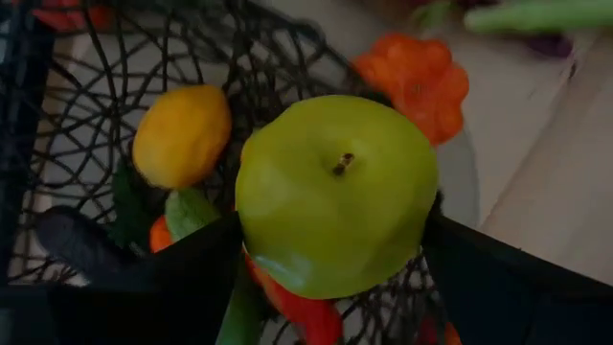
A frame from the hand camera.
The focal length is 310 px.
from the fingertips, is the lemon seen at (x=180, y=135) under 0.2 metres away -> Yes
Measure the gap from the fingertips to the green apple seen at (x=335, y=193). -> I'd put it at 2.5 centimetres.
